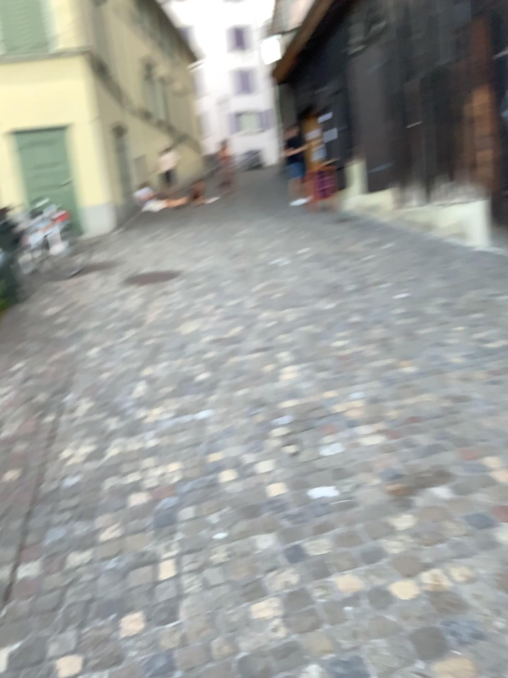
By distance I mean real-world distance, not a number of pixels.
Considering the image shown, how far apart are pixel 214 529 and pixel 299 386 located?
1390mm

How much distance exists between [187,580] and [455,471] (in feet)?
3.81

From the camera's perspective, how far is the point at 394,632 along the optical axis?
1591mm

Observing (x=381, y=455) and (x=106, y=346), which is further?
(x=106, y=346)

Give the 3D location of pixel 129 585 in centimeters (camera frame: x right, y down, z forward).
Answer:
(-42, 86, 192)

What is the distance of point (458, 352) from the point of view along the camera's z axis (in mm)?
3639

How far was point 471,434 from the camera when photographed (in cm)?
262

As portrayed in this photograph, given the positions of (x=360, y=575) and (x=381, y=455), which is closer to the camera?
(x=360, y=575)

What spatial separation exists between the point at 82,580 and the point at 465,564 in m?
1.29

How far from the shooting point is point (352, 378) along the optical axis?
11.3ft

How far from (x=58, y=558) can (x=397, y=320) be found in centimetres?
312

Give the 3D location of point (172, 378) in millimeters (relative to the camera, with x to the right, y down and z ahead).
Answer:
(-537, 313, 3783)

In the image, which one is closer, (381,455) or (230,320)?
(381,455)

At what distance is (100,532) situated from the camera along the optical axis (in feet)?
7.34

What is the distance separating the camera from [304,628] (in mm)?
1654

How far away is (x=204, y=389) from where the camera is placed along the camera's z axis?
3543mm

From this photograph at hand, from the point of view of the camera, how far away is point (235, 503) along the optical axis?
2311mm

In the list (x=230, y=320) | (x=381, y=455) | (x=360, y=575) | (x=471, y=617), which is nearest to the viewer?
(x=471, y=617)

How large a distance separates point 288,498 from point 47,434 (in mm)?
1571

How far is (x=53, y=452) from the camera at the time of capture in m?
2.96

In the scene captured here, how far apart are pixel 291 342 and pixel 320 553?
94.3 inches

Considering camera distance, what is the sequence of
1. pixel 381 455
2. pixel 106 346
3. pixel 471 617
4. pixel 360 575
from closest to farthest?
pixel 471 617 < pixel 360 575 < pixel 381 455 < pixel 106 346

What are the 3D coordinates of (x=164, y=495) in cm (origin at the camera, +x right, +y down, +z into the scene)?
(-38, 70, 243)
